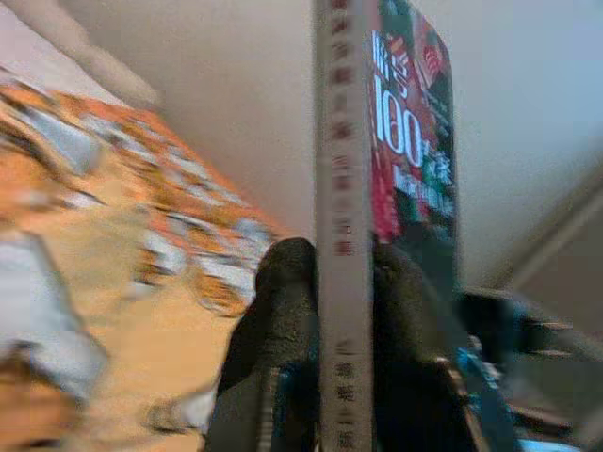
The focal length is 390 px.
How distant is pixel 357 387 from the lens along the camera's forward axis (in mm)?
67

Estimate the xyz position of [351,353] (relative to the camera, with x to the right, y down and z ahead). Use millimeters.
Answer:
(8, 22, 67)

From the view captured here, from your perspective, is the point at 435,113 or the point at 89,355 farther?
the point at 89,355

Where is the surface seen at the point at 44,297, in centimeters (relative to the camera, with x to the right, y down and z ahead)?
(-24.0, 6.3, 35.4)

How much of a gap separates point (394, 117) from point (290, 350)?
0.093 meters

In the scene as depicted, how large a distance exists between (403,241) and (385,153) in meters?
0.029

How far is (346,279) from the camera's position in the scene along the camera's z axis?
68mm

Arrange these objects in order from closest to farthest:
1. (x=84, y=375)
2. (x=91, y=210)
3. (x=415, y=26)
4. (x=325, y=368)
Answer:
(x=325, y=368) → (x=415, y=26) → (x=84, y=375) → (x=91, y=210)

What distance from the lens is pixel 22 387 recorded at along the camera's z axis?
0.310 meters

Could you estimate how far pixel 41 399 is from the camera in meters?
0.317

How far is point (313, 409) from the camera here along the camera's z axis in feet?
0.214

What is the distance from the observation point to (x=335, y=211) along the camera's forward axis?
0.069 meters

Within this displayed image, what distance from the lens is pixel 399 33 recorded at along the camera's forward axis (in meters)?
0.138

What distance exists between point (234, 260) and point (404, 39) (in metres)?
0.742

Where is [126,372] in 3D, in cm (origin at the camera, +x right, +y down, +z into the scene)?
(-18.2, 14.7, 39.1)

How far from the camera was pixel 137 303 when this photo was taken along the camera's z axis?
1.551 feet

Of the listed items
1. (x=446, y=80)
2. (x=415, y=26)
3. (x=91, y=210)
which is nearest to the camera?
(x=415, y=26)

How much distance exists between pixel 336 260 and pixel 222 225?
947 mm

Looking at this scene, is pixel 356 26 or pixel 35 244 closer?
pixel 356 26

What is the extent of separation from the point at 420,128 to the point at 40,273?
37.6 cm

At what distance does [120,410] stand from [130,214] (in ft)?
0.868

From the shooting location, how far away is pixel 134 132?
1144 mm

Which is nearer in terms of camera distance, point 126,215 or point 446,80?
point 446,80
